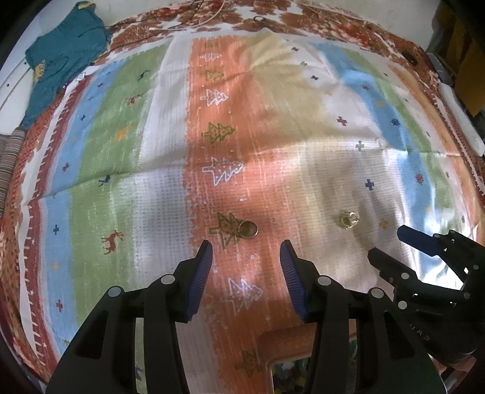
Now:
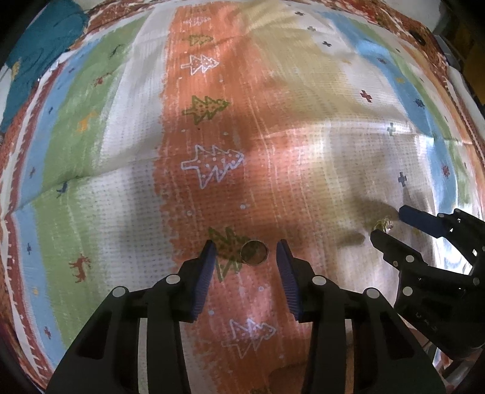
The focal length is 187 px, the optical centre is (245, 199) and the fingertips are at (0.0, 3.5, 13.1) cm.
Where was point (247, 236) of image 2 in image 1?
[244, 219]
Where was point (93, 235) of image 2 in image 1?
[129, 215]
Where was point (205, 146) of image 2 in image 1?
[218, 158]
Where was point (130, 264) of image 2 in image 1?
[159, 235]
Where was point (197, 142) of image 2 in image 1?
[212, 155]
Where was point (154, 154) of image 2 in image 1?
[183, 161]
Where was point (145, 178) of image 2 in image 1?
[177, 176]
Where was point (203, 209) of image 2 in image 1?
[214, 200]
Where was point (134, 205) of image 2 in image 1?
[166, 194]
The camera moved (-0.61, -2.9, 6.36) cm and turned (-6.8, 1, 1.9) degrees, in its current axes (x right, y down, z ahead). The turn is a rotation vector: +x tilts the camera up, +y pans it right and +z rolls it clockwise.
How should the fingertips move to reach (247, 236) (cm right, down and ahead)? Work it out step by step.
Match in image 1: (244, 219)
Lens distortion: small
With the camera's turn undone = (244, 219) rotated by (6.8, -1, -1.9) degrees = (241, 197)
Parallax in y = 197 - 236 = -39 px
Pixels from centre = 197 - 199 = -2 px
Depth = (focal length * move down - pixels from centre * move ahead) / parallax = (187 * (-2.9) - (-2) * 6.36) / (-39) = (-542.3 - (-12.72)) / (-39) = -529.58 / (-39) = 13.6 cm
Right of the camera = (x - centre x) * depth / focal length = (247 - 245) * 13.6 / 187 = 0.1 cm
Down from the camera = (y - centre y) * depth / focal length = (236 - 199) * 13.6 / 187 = 2.7 cm
From the fingertips = (right, down, depth) - fingertips = (0.1, 2.7, 13.6) - (0.0, 3.5, 13.1) = (0.1, -0.8, 0.5) cm
Is that point where the fingertips would close? maybe
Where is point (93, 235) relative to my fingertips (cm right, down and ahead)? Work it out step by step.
Match in image 1: (129, 215)
Lens distortion: too large to triangulate
Estimated depth ~ 11.4 cm
Right of the camera ~ -12.6 cm
Down from the camera ~ 3.0 cm
From the fingertips = (right, down, depth) - fingertips = (-12.6, 3.0, 11.4) - (0.0, 3.5, 13.1) = (-12.6, -0.5, -1.7) cm
Is that point where the fingertips would close? no
